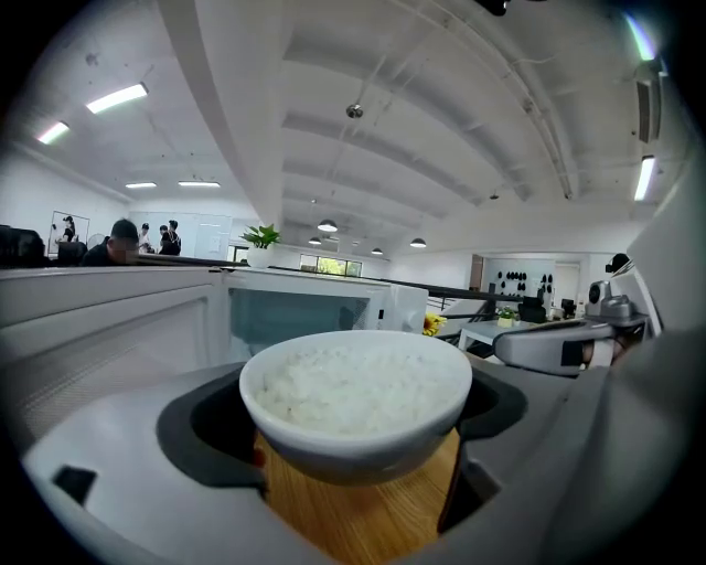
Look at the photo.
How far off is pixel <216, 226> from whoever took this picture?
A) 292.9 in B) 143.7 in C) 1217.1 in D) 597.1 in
B) 143.7 in

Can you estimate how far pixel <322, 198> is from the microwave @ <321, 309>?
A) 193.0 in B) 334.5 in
A) 193.0 in

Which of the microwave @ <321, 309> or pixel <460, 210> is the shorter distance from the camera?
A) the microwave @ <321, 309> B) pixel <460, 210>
A) the microwave @ <321, 309>

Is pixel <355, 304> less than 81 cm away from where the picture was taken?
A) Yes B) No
A) Yes

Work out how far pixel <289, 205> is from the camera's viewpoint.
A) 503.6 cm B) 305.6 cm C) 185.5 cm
A) 503.6 cm

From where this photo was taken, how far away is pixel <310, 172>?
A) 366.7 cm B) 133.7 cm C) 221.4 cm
A) 366.7 cm

